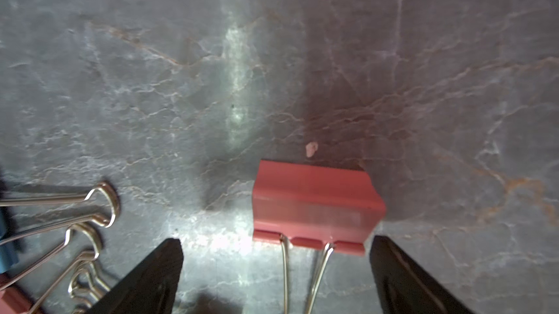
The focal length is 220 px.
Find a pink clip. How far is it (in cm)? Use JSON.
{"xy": [316, 202], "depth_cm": 8.6}
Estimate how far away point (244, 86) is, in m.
0.101
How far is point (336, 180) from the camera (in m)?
0.096
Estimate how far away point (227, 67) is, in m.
0.100
